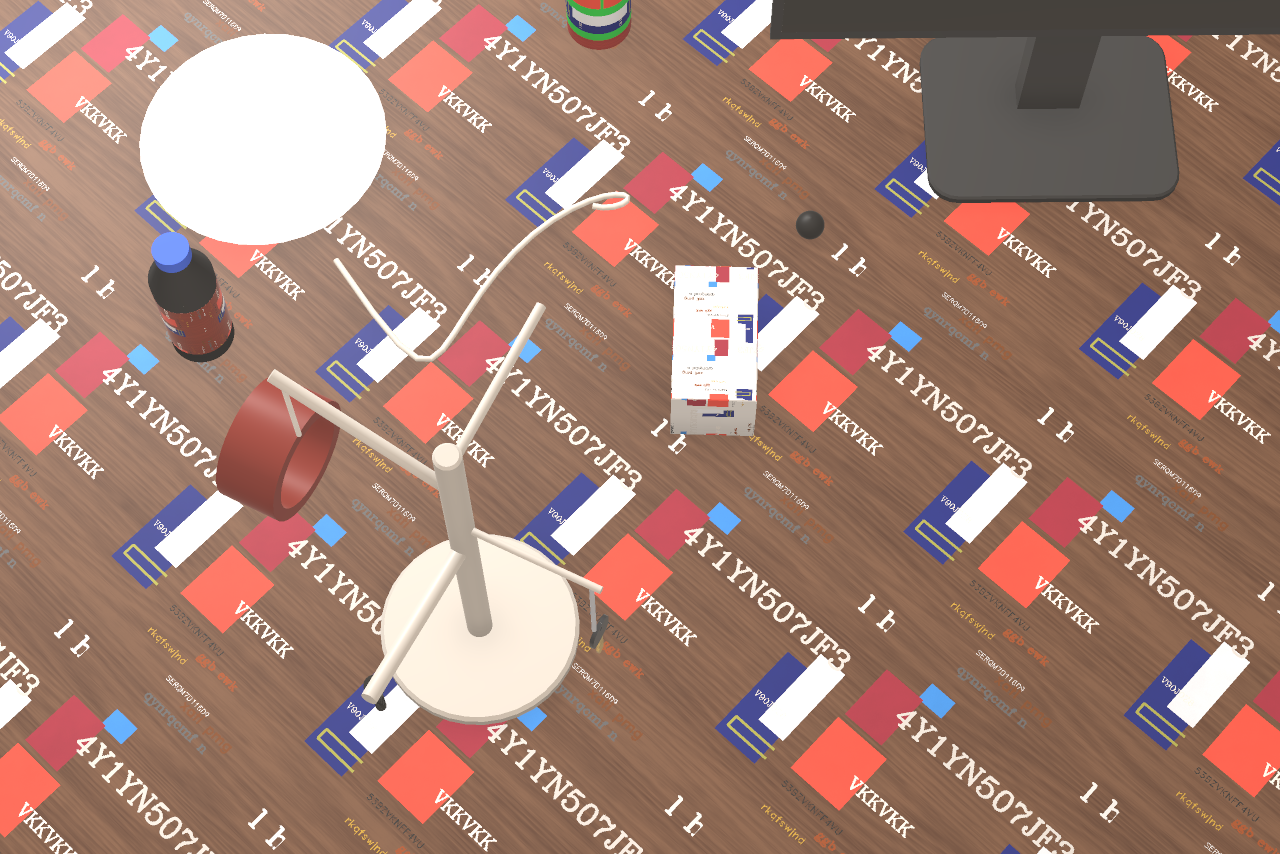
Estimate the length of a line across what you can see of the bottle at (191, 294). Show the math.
Real size ≈ 5.2 cm
Opposite edges: (158, 308), (218, 284)
Apparent size = √((218 - 158)² + (308 - 284)²) = 65 px
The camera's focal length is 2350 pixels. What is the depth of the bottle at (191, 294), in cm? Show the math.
Depth = focal length · real size / apparent size = 2350 · 5.2 / 65 = 188.0 cm
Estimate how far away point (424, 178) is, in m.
2.064
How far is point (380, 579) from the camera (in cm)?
190.8
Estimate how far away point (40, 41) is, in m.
2.125
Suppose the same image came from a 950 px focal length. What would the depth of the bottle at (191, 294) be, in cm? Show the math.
Depth = focal length · real size / apparent size = 950 · 5.2 / 65 = 76.0 cm
